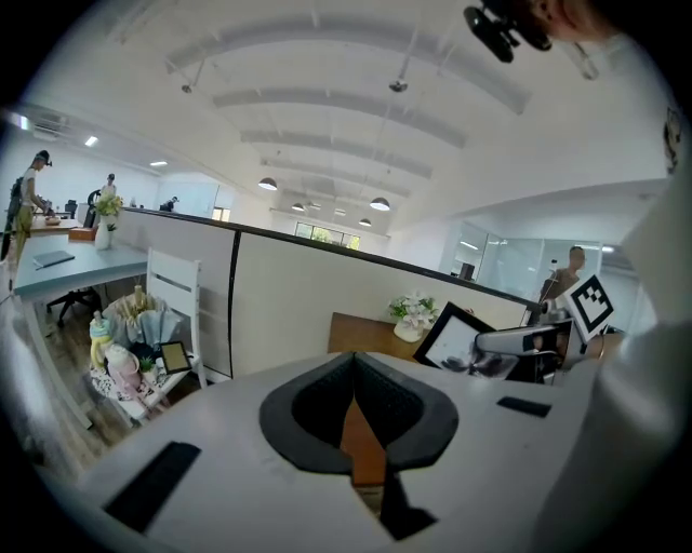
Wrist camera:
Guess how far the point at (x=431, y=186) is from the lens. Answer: 139.2 inches
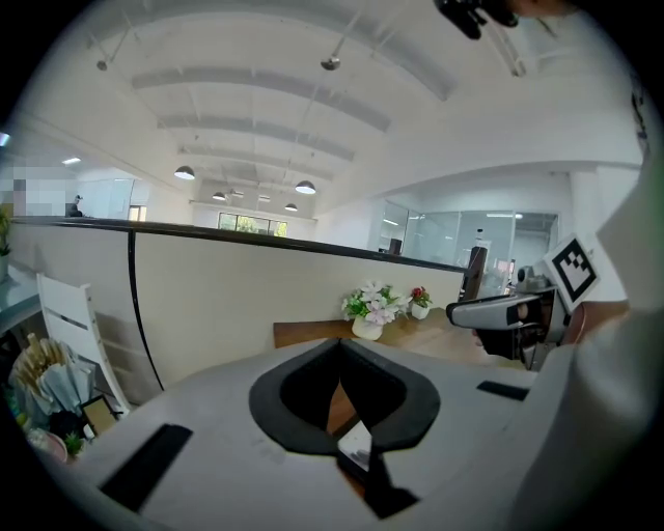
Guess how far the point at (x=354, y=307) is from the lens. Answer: 17.7 inches
